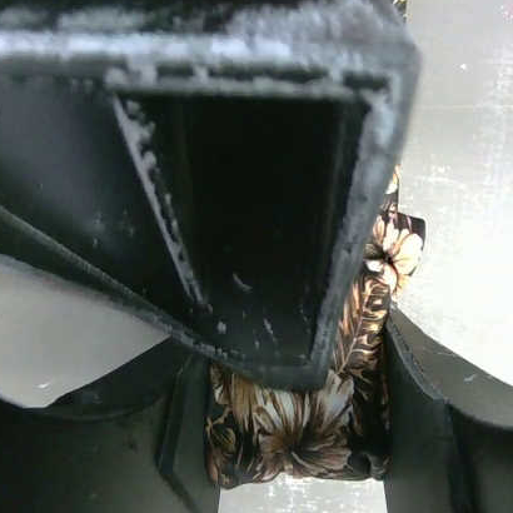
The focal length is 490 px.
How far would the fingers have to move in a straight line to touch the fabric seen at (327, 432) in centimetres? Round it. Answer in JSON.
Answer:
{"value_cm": 4}
